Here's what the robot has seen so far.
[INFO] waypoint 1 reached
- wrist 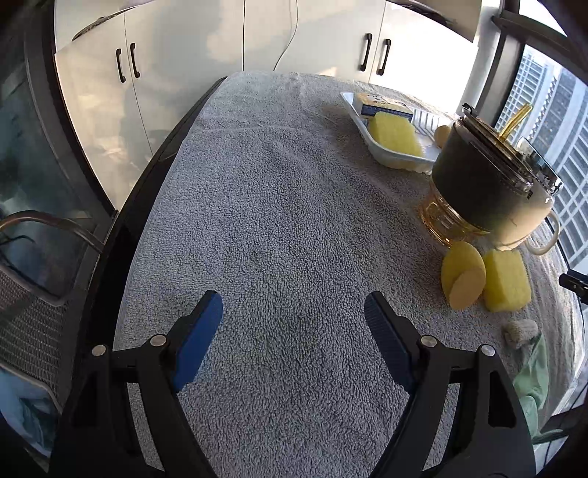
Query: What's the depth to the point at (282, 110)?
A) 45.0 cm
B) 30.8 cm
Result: B)
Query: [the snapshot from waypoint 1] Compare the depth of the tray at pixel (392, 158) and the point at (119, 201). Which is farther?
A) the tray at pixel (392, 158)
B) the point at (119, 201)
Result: B)
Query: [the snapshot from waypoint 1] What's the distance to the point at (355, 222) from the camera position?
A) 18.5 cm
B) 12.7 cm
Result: A)
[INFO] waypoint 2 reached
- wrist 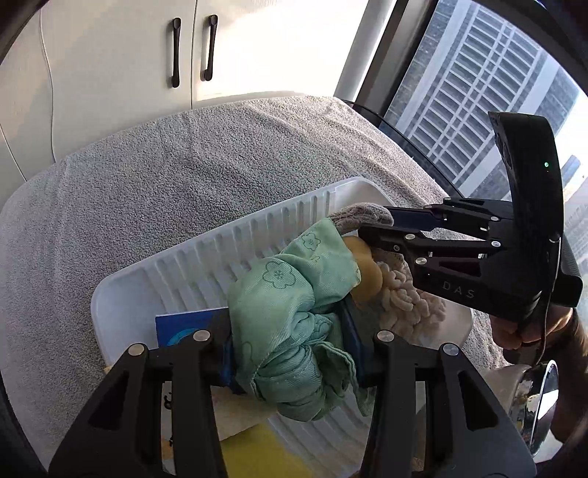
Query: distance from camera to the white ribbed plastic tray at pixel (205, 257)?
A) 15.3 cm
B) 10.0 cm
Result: A)
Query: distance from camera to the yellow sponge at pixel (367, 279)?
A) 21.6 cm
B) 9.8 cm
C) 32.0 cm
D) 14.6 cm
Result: D)
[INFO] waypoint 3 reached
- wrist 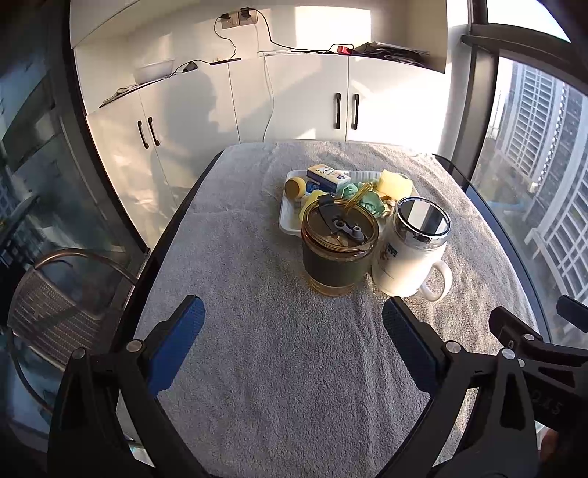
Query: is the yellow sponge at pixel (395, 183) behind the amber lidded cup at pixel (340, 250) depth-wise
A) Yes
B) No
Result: A)
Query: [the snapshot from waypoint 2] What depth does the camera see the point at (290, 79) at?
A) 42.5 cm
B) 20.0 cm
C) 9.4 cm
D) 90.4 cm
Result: A)
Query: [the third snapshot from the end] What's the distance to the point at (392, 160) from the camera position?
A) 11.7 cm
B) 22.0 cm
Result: B)
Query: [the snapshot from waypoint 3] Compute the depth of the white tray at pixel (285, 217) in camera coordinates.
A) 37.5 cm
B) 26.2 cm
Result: A)
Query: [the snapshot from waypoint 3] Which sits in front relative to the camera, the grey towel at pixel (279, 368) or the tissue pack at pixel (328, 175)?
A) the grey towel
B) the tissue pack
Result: A)
